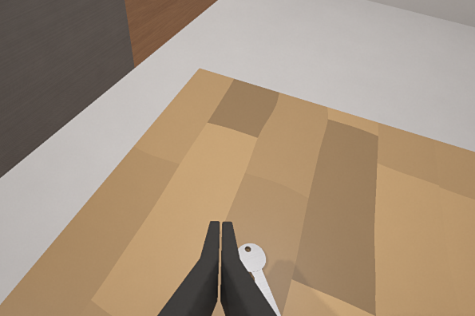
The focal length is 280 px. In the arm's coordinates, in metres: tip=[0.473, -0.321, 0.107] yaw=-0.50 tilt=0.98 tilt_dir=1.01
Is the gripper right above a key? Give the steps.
Key: at (255, 268)
Where the gripper would land if lowered straight down: (210, 284)
Offset right in the picture: about 0.026 m
Offset up in the picture: about 0.010 m
Picture right, in the arm's axes = (cos(yaw), sin(yaw)) = (cos(-0.50), sin(-0.50)) = (0.878, -0.479)
Picture up, in the arm's axes = (-sin(yaw), cos(yaw)) = (0.479, 0.878)
Move = offset right * picture right + offset up * picture up = 0.026 * (0.878, -0.479) + 0.010 * (0.479, 0.878) = (0.028, -0.004) m
Goal = tip + move = (0.473, -0.321) + (0.028, -0.004) = (0.501, -0.325) m
Distance to move = sqrt(0.028^2 + (-0.004)^2) = 0.028 m
Lined up (within 0.02 m)? 0.028 >= 0.02, so no
